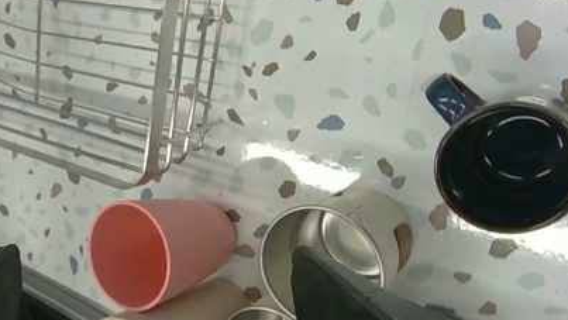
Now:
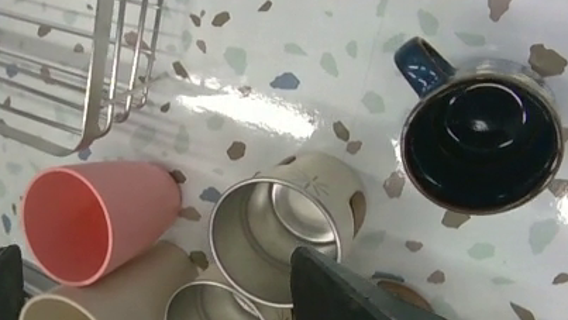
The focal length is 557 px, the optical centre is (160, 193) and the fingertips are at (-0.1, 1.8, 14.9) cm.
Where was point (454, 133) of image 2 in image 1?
[492, 162]
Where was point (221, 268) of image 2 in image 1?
[273, 295]
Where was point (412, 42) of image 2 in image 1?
[441, 78]
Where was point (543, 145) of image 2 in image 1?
out of view
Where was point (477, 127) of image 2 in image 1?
[515, 158]
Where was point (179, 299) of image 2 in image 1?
out of view
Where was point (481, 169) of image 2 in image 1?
[519, 197]
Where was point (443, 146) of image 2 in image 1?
[480, 174]
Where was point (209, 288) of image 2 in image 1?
[262, 315]
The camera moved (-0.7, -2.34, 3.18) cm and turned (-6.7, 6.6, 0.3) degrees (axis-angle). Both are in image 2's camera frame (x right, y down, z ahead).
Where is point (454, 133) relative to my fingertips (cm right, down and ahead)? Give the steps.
Same point in image 1: (492, 162)
Lens distortion: small
Without the rotation = (492, 162) rotated by (6.7, -6.6, -0.3) degrees = (414, 98)
Parallax in x = 414 - 454 = -40 px
Pixels from centre = 414 - 160 = 254 px
Depth = (focal length × move right - pixels from centre × move ahead) / parallax = (557 × (-0.7) - 254 × 3.18) / (-40) = (-389.9 - 807.72) / (-40) = -1197.62 / (-40) = 29.9 cm
Right of the camera ≈ 15.9 cm
Down from the camera ≈ -3.3 cm
Offset = (right, down, depth) - fingertips = (15.9, -3.3, 29.9) - (-0.1, 1.8, 14.9) = (16.0, -5.1, 15.0) cm
Between the fingers? no
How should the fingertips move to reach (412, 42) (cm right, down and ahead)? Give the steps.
Same point in image 1: (441, 78)
Lens distortion: small
Without the rotation = (441, 78) rotated by (6.7, -6.6, -0.3) degrees = (371, 14)
Parallax in x = 371 - 412 = -41 px
Pixels from centre = 371 - 160 = 211 px
Depth = (focal length × move right - pixels from centre × move ahead) / parallax = (557 × (-0.7) - 211 × 3.18) / (-41) = (-389.9 - 670.98) / (-41) = -1060.88 / (-41) = 25.9 cm
Right of the camera = (x - centre x) × depth / focal length = (412 - 160) × 25.9 / 557 = 11.7 cm
Down from the camera = (y - centre y) × depth / focal length = (42 - 193) × 25.9 / 557 = -7.0 cm
Offset = (right, down, depth) - fingertips = (11.7, -7.0, 25.9) - (-0.1, 1.8, 14.9) = (11.8, -8.8, 11.0) cm
Between the fingers? no
